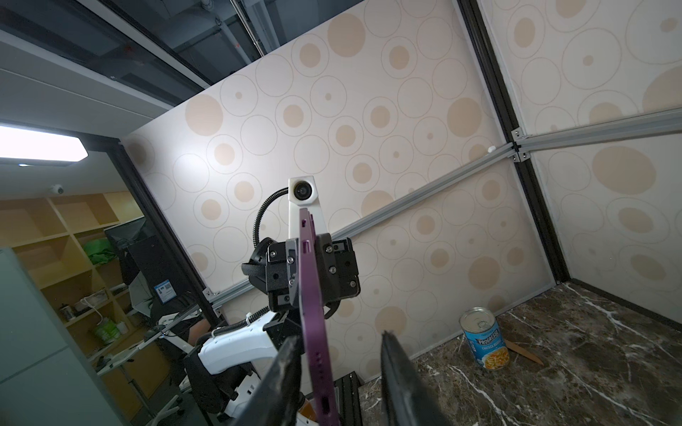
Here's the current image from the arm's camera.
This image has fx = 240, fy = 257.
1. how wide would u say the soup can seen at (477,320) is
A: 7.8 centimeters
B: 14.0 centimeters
A
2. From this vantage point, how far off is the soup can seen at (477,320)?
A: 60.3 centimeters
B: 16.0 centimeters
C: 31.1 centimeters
A
